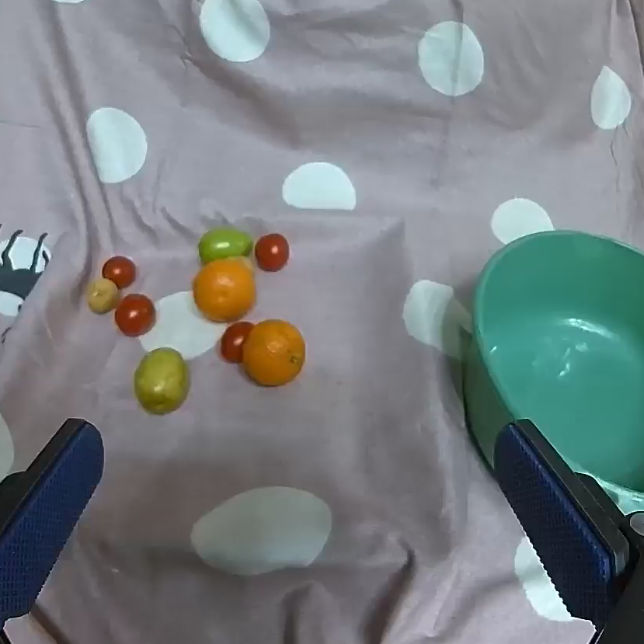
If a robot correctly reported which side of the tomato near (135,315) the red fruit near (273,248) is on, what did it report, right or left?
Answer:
Right.
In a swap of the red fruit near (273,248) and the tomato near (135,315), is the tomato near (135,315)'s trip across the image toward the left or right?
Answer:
Right.
